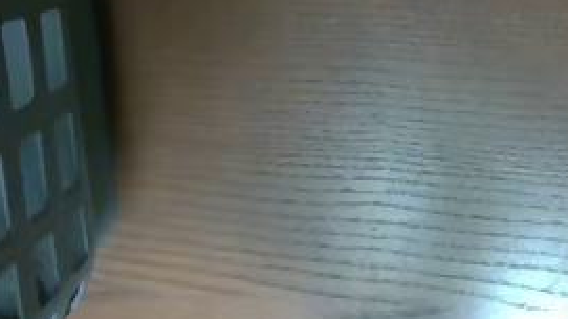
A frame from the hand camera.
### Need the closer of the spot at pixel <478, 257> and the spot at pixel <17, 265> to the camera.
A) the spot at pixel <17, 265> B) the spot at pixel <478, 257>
A

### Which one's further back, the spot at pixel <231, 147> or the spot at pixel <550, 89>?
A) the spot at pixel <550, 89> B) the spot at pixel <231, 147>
B

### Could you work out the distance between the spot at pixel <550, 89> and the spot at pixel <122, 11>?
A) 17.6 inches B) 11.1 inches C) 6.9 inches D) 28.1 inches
C

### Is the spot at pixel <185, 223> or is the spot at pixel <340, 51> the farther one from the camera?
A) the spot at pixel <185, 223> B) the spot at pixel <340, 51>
A

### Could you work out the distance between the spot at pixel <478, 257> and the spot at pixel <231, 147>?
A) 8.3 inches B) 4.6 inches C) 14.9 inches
B

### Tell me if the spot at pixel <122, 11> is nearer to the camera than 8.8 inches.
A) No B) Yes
A

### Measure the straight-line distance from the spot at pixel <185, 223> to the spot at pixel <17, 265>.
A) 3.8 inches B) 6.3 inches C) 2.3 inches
A

